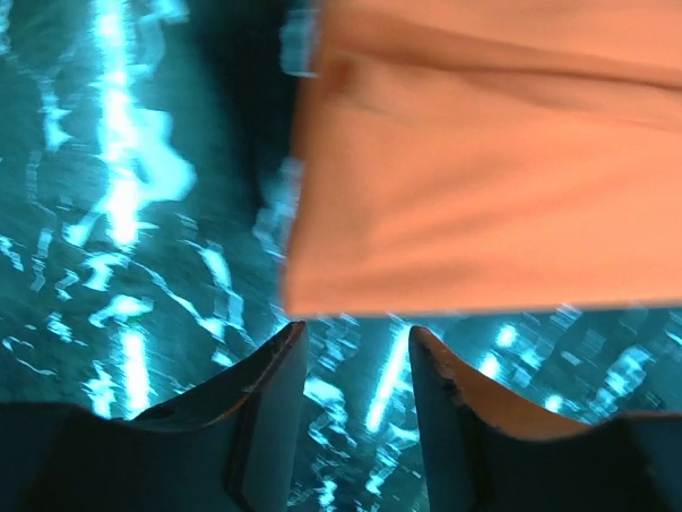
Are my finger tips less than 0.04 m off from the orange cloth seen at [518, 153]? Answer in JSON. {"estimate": false}
